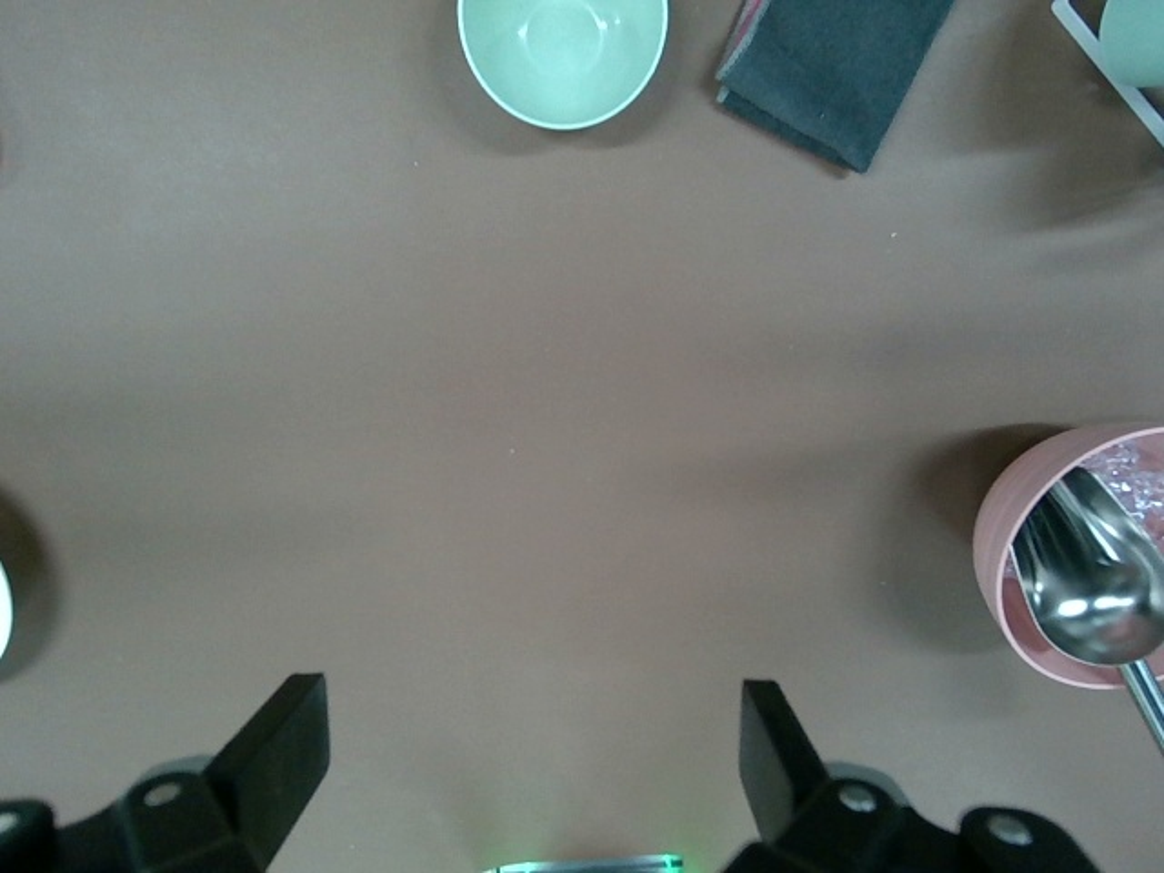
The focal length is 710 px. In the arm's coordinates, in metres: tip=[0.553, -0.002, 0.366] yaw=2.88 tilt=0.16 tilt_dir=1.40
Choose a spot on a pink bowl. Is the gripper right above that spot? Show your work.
Pink bowl: at (1037, 471)
Going straight down, the gripper lands at: (558, 383)
Error right in the image ≈ 0.326 m
Error up in the image ≈ -0.054 m
Image right, in the arm's axes = (cos(yaw), sin(yaw)) = (cos(2.88), sin(2.88)) = (-0.966, 0.259)
Image up, in the arm's axes = (-sin(yaw), cos(yaw)) = (-0.259, -0.966)
Move = error right × image right + error up × image up = 0.326 × (-0.966, 0.259) + (-0.054) × (-0.259, -0.966) = (-0.301, 0.137) m
Target = tip + move = (0.553, -0.002) + (-0.301, 0.137) = (0.252, 0.135) m
Distance to move = √((-0.301)² + 0.137²) = 0.331 m
Lined up (within 0.02 m)? 0.331 ≥ 0.02, so no
